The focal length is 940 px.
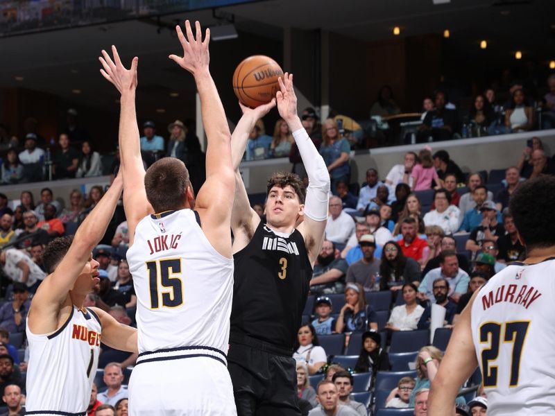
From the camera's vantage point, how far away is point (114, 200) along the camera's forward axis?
5.06m

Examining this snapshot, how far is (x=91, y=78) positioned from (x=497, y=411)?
23061 millimetres

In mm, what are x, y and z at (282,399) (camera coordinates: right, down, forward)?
(25, 1052, 5164)

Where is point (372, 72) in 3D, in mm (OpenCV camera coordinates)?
(2319, -3297, 22797)

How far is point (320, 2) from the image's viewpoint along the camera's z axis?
61.0ft

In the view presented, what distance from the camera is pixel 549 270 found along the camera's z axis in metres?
3.47

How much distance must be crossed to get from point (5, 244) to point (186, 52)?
1336 cm

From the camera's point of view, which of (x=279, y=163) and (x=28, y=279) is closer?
(x=28, y=279)

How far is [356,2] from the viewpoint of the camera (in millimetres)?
18719

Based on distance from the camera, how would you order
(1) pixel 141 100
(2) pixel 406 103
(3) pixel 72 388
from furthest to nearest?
(1) pixel 141 100 > (2) pixel 406 103 > (3) pixel 72 388

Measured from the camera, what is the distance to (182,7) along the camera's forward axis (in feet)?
60.2

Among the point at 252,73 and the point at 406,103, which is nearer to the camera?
the point at 252,73

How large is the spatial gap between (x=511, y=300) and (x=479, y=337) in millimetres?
187

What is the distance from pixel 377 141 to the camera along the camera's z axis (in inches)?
704

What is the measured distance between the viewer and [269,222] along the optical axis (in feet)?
18.4

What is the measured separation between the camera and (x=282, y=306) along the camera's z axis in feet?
17.3

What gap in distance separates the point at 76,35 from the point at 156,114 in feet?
29.1

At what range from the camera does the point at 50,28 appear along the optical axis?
64.1ft

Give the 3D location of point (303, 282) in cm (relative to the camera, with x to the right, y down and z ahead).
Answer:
(15, 43, 544)

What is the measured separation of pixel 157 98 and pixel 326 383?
19823mm

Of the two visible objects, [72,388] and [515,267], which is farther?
[72,388]

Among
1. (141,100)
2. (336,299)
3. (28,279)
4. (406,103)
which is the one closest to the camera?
(336,299)

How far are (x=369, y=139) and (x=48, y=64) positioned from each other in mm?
9835
